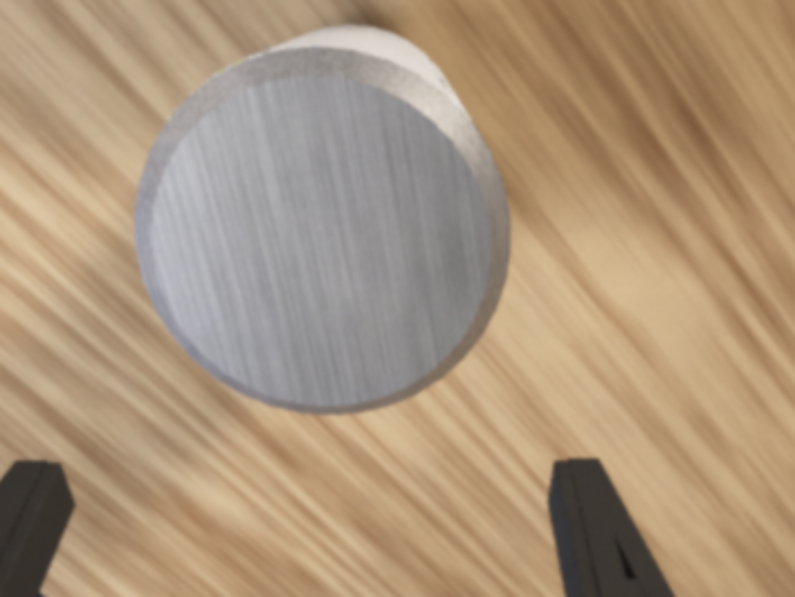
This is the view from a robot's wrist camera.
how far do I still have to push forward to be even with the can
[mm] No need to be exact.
I'd say 50 millimeters.

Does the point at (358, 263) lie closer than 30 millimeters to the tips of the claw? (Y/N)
N.

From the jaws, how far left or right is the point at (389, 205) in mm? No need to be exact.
I'd say 10 millimeters to the right.

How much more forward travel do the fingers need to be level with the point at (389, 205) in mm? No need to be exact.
Estimated 51 millimeters.

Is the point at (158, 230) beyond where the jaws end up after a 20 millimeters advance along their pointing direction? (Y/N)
Y.

